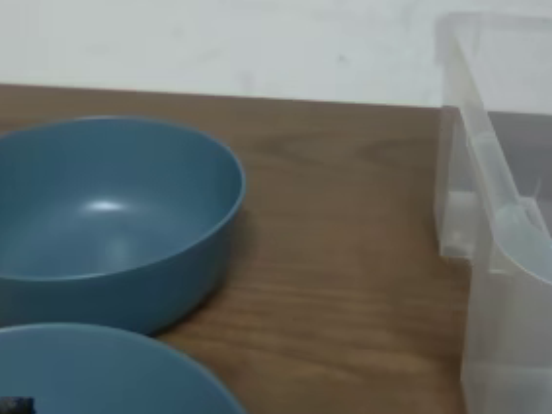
Looking through the camera, point (291,14) is about 0.57 m away.
Looking through the camera, point (20,338) is about 0.26 m away.
Looking through the camera, point (291,124) is about 0.57 m away.
Looking through the camera, point (324,180) is about 0.49 m away.
Looking through the camera, point (108,159) is about 0.42 m away.
Looking through the camera, point (119,348) is about 0.26 m away.
